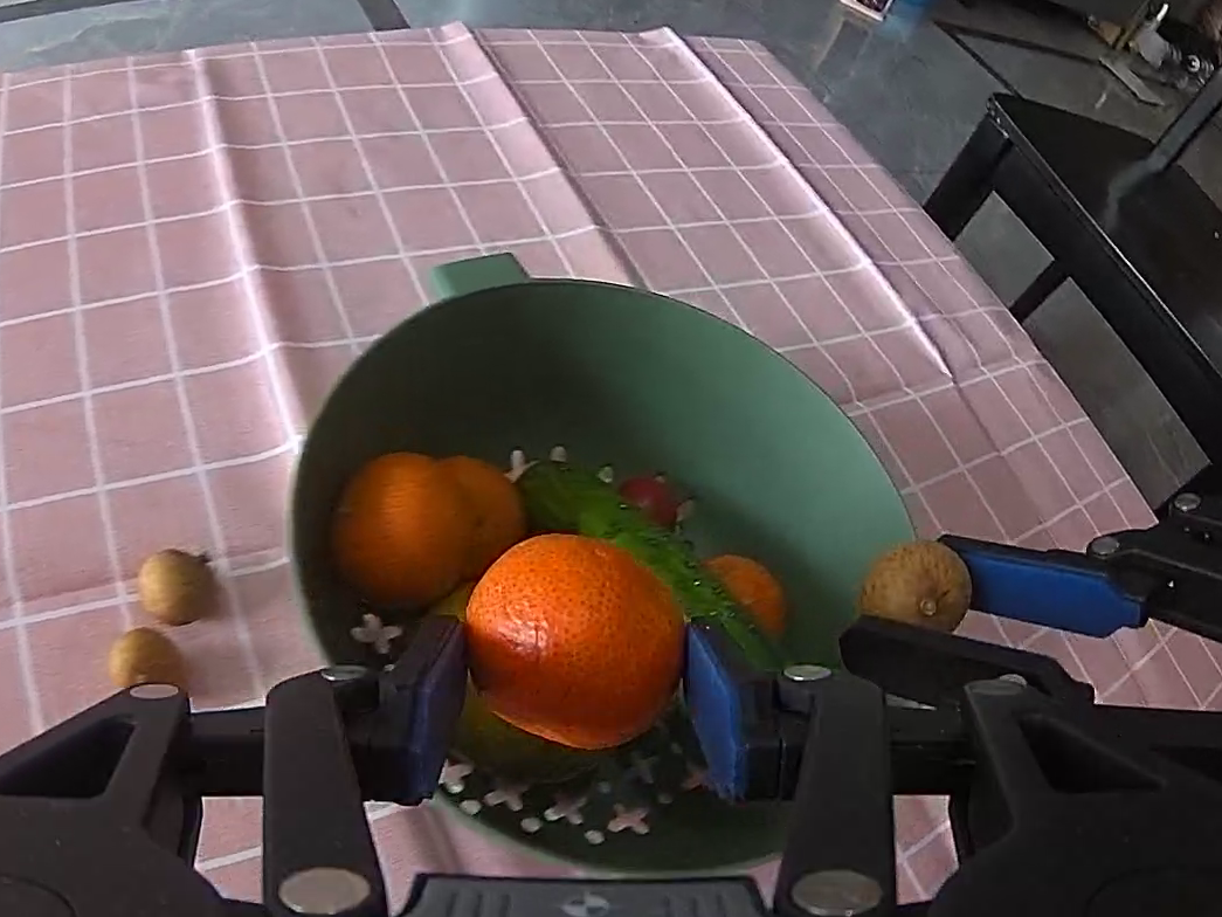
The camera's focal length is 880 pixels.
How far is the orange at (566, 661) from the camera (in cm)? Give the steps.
Actual size ~ 3.5 cm
Edges: (537, 737), (611, 545)
Size in pixels = sqrt((611 - 537)**2 + (737 - 545)**2) = 206 px
Depth = focal length * actual size / size in pixels = 880 * 3.5 / 206 = 15.0 cm
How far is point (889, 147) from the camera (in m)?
1.504
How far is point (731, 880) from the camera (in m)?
0.062
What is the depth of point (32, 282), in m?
0.319
